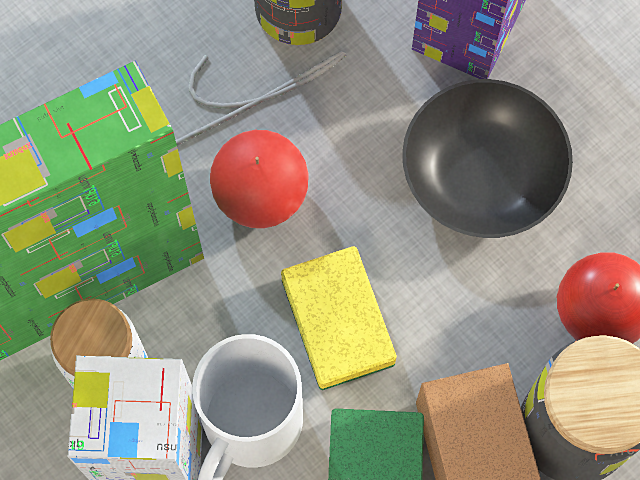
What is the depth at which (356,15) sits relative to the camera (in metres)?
1.274

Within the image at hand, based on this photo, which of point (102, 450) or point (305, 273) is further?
point (305, 273)

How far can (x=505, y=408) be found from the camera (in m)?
1.095

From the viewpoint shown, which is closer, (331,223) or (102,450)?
(102,450)

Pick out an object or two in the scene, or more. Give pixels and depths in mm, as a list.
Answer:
- bowl (487,158): 1230 mm
- mug (247,403): 1166 mm

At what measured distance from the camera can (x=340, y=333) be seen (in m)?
1.161

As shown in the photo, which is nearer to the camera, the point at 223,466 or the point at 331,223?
the point at 223,466

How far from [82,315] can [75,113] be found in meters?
0.183

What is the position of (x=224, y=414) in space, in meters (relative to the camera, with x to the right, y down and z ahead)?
(-0.074, 0.136, 1.164)

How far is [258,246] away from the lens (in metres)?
1.210

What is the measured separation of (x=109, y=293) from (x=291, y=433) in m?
0.187

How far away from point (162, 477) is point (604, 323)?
1.153 ft

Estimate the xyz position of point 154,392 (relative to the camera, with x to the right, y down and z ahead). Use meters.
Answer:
(-0.108, 0.099, 0.976)

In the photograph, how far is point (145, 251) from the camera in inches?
44.16

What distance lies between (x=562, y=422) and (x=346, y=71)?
1.247 feet

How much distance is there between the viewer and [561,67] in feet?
4.131

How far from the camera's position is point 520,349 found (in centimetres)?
118.4

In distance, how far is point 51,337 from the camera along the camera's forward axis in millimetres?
1067
